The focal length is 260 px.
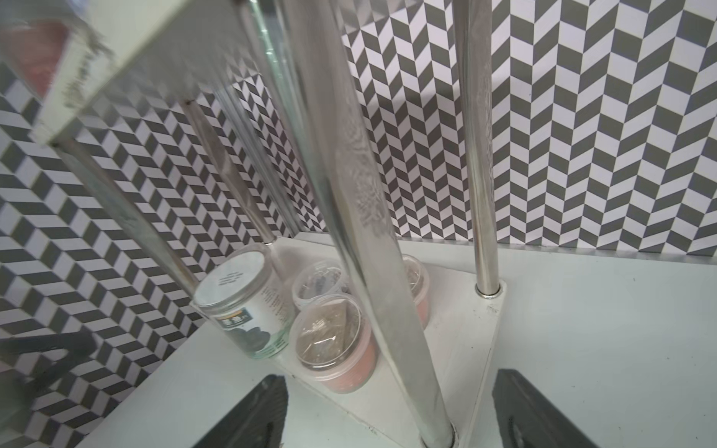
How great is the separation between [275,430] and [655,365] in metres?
0.373

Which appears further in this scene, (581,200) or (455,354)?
(581,200)

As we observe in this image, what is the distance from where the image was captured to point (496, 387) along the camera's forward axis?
0.078 metres

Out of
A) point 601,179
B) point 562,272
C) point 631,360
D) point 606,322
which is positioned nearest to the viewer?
point 631,360

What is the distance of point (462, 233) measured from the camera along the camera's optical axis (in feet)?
1.540

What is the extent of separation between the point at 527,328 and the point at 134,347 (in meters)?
0.624

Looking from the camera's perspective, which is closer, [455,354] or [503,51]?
[455,354]

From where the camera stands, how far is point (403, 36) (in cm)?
35.9

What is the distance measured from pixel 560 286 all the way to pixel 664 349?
11.2 cm

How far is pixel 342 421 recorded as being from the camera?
0.286 metres

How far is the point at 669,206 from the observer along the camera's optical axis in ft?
0.978

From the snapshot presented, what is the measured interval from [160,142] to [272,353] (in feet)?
1.383

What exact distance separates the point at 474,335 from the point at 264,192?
0.576 metres

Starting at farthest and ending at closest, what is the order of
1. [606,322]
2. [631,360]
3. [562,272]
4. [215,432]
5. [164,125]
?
[164,125] → [562,272] → [606,322] → [631,360] → [215,432]

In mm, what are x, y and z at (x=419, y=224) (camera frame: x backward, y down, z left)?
(-512, 2, -126)

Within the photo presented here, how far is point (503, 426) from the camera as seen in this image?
0.074m

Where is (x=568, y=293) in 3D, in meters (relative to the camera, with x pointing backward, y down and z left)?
(-0.327, 0.089, -0.287)

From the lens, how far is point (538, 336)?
299 millimetres

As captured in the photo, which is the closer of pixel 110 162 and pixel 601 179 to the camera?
pixel 601 179

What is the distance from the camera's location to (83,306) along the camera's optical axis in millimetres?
414

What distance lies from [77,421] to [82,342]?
0.359 feet

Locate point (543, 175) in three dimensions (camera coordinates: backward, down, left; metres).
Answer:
(-0.355, -0.065, -0.268)

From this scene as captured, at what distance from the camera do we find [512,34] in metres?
0.298
